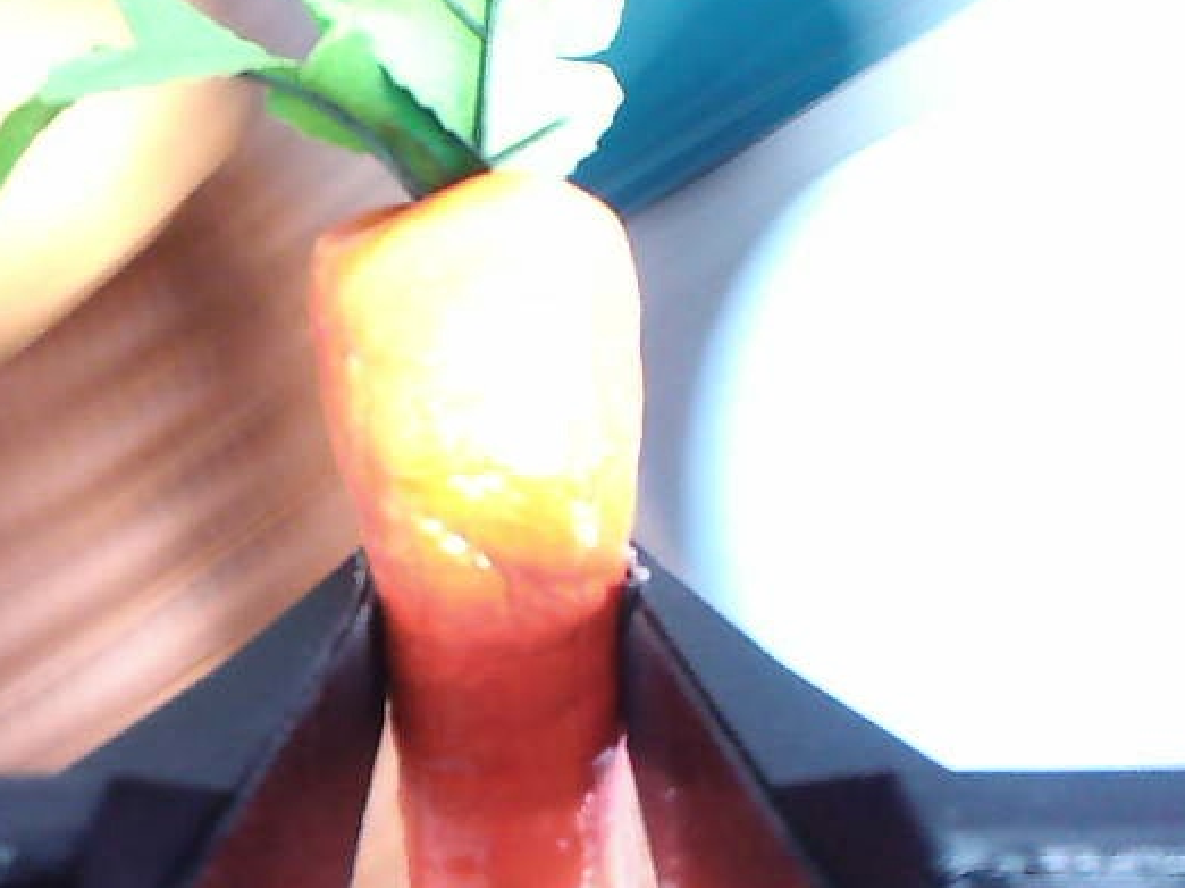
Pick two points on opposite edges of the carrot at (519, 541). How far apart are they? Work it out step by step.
Actual size: about 2.8 cm
Endpoints: (366, 549), (627, 536)
Size in pixels = sqrt((627 - 366)^2 + (549 - 536)^2) = 261 px
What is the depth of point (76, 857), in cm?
5.2
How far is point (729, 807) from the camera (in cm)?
8.5
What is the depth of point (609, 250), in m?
0.11
